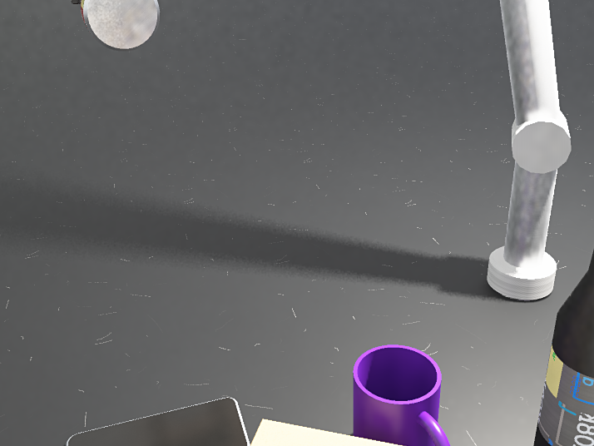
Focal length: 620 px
- the camera and the can near (120, 11) less than 450 mm apart? Reply YES or NO.
- NO
- Give me the range from the camera to pixel (467, 29). Use millimeters.
- 2075 mm
- I'd like the distance from the camera to the phone near (168, 438). Use millimeters.
- 520 mm
- please estimate depth for pixel (386, 25)
Use millimeters.
- 2206 mm
- How far off is pixel (150, 105) from whoever took this picture? Use millimeters.
- 1427 mm
- Pixel (18, 95) and pixel (222, 261): which of them is farther from the lens?
- Pixel (18, 95)
- Which object lies further away from the lens, pixel (489, 311) or pixel (177, 143)?
- Pixel (177, 143)
